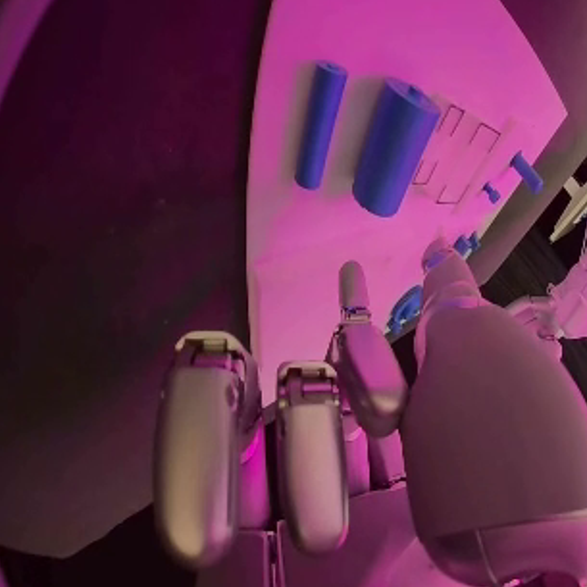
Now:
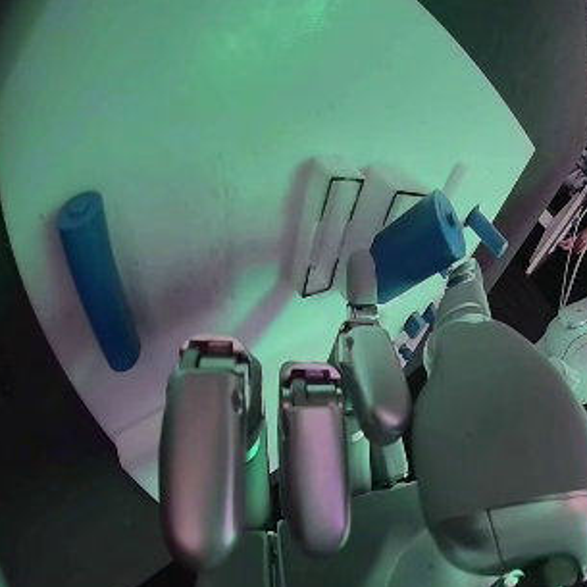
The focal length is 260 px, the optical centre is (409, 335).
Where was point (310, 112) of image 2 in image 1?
[441, 62]
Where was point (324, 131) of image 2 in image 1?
[445, 75]
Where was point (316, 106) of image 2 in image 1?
[444, 59]
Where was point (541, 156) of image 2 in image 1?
[572, 121]
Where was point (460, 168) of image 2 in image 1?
[511, 120]
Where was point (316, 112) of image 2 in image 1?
[444, 63]
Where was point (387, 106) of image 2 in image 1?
[478, 67]
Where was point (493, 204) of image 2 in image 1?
[531, 154]
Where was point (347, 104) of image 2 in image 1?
[459, 62]
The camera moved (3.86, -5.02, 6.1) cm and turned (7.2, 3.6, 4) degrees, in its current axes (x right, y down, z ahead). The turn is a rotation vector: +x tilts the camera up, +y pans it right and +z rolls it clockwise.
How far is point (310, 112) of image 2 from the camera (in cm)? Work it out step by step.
Match in image 1: (441, 62)
Lens distortion: too large to triangulate
Depth ≈ 7.8 cm
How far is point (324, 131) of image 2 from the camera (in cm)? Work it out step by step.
Match in image 1: (445, 75)
Lens distortion: too large to triangulate
Depth ≈ 8.7 cm
